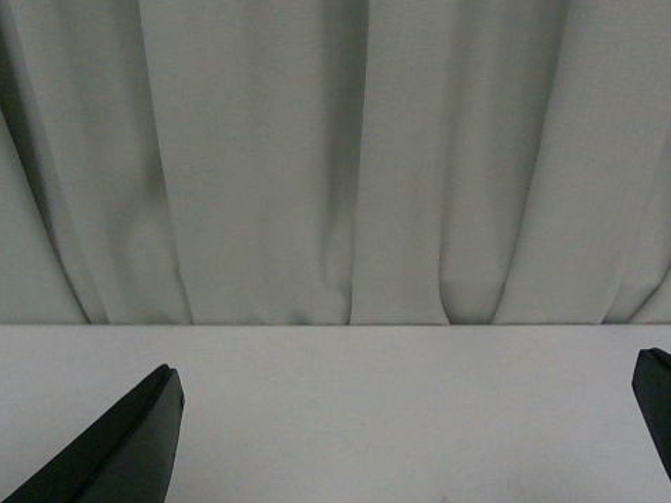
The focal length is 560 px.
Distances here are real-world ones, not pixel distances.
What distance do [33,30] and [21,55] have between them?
2.9 centimetres

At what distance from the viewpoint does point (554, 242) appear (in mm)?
424

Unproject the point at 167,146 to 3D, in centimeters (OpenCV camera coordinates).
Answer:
(-11.8, -7.4, 39.4)

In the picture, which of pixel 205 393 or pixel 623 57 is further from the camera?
pixel 205 393

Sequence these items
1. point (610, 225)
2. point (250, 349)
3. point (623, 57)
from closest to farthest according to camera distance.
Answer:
point (623, 57)
point (610, 225)
point (250, 349)

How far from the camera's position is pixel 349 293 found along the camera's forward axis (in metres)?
0.48

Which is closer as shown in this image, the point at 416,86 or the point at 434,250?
the point at 416,86

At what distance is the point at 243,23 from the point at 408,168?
0.14m

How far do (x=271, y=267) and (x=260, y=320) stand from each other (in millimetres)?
64

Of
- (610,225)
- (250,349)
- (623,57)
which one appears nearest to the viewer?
(623,57)

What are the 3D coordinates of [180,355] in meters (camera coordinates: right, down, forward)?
(-0.131, 0.088, 0.478)

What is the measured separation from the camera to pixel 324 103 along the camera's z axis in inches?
15.04

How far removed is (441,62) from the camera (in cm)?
34.8

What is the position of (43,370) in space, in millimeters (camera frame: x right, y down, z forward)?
(-241, 99, 464)

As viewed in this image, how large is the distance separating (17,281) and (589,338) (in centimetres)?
49.8

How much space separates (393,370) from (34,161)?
327 mm

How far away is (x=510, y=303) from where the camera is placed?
1.576 feet

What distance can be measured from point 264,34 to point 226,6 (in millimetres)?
28

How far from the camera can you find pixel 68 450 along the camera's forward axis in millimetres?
77

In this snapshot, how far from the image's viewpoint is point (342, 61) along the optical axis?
37.2 centimetres

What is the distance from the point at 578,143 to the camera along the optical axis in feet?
1.21

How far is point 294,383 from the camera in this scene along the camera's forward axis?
45.1cm
